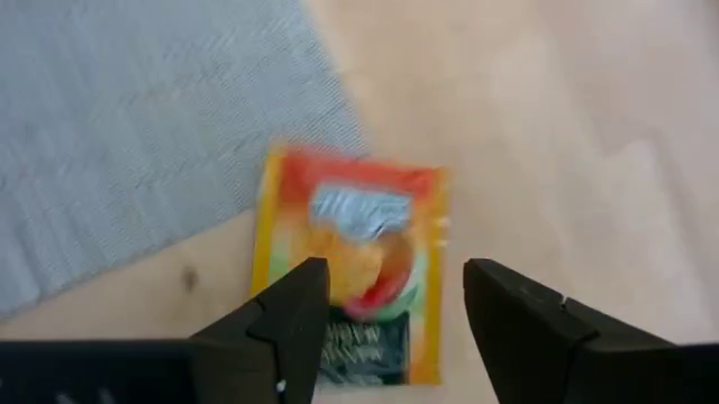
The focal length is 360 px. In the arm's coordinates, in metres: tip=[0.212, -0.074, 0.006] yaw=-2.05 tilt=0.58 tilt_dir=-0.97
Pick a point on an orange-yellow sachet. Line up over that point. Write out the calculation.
Orange-yellow sachet: at (354, 264)
Where the gripper would land: (382, 265)
Gap right in the picture ~ -0.010 m
Gap up in the picture ~ 0.000 m
Picture right, in the arm's axes = (cos(yaw), sin(yaw)) = (cos(-2.05), sin(-2.05)) = (-0.461, -0.887)
Picture up, in the arm's axes = (-sin(yaw), cos(yaw)) = (0.887, -0.461)
Move = gap right * picture right + gap up * picture up = -0.010 * (-0.461, -0.887) + 0.000 * (0.887, -0.461) = (0.005, 0.009) m
Target = tip + move = (0.212, -0.074) + (0.005, 0.009) = (0.217, -0.065) m
Length of the move = sqrt(0.005**2 + 0.009**2) = 0.010 m
Lined up to begin with (within 0.02 m)? 0.010 < 0.02, so yes
